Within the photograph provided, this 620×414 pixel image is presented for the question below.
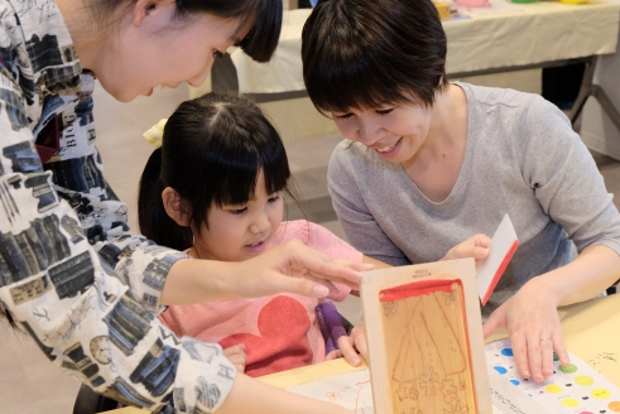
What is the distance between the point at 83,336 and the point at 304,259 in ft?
1.24

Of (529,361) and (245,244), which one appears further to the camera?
(245,244)

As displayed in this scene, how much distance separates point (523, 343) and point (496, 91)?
0.55 m

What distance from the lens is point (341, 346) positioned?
134 cm

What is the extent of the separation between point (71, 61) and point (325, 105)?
1.91 ft

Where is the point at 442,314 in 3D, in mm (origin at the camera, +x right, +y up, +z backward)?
(180, -146, -1084)

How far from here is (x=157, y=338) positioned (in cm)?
83

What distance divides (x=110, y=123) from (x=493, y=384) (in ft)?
14.0

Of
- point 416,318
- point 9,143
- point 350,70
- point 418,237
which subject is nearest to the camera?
point 9,143

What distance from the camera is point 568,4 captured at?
3.76m

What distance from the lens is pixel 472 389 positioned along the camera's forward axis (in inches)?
42.7

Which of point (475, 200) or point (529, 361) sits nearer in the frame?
point (529, 361)

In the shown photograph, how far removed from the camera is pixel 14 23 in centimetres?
85

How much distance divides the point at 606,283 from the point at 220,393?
848mm

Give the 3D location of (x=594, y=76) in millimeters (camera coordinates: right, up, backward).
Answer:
(1526, 702, -4287)

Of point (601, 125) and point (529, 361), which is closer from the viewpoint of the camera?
point (529, 361)

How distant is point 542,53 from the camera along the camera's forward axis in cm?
372

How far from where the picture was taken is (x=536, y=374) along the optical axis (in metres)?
1.21

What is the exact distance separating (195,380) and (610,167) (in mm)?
3703

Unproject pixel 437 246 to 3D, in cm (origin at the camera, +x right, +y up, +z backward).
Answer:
(26, -8, -162)

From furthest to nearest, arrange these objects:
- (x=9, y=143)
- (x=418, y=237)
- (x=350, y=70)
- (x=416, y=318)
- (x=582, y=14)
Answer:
(x=582, y=14) → (x=418, y=237) → (x=350, y=70) → (x=416, y=318) → (x=9, y=143)

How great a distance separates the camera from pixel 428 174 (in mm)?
1611

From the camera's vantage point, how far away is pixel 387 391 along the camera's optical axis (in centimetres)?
104
